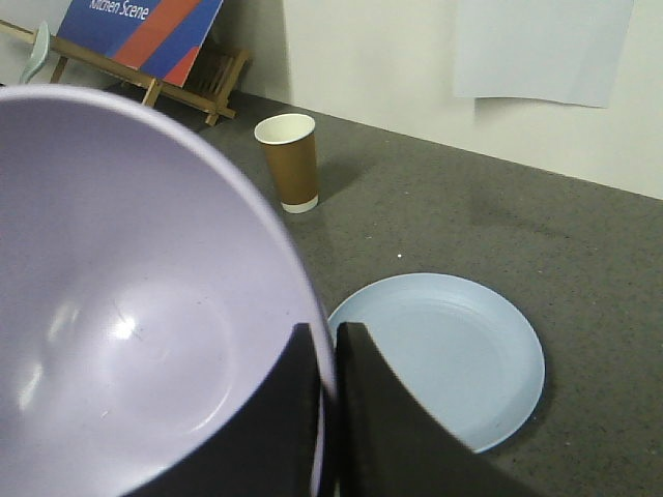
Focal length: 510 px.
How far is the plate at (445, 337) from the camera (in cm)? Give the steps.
Real size ~ 20.8 cm
Endpoints: (381, 281), (531, 412)
Size in pixels = sqrt((531 - 381)**2 + (412 - 281)**2) = 199 px
Distance = focal length * real size / size in pixels = 510 * 20.8 / 199 = 53.3 cm
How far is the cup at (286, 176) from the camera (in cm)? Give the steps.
Real size ~ 14.4 cm
Endpoints: (283, 114), (288, 211)
Size in pixels = sqrt((288 - 283)**2 + (211 - 114)**2) = 97 px
Distance = focal length * real size / size in pixels = 510 * 14.4 / 97 = 75.7 cm
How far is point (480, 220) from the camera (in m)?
0.700
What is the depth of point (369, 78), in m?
0.906
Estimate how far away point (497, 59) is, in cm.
68.7
